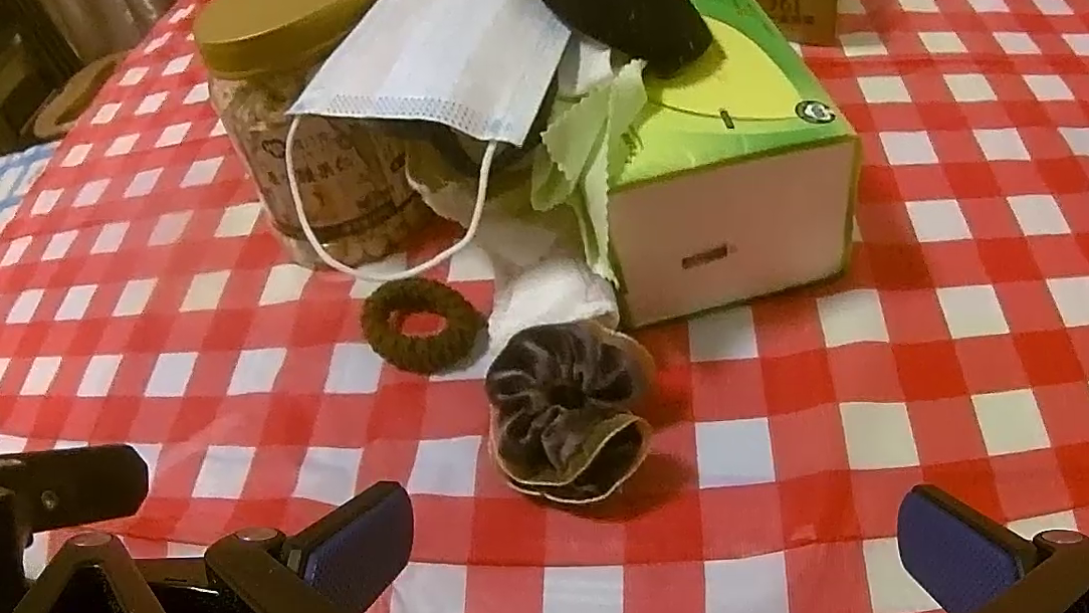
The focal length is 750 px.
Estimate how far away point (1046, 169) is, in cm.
35.2
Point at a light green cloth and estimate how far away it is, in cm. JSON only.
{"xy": [582, 157], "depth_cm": 25.3}
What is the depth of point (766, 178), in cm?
26.0
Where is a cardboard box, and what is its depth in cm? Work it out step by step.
Position in the image: (737, 179)
Edges: (621, 169), (851, 127)
Span in the image = sqrt((851 - 621)**2 + (169 - 127)**2) = 234 px
Actual span ~ 8.3 cm
Depth = focal length * actual span / span in the image = 750 * 8.3 / 234 = 26.6 cm
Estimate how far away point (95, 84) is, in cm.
162.4
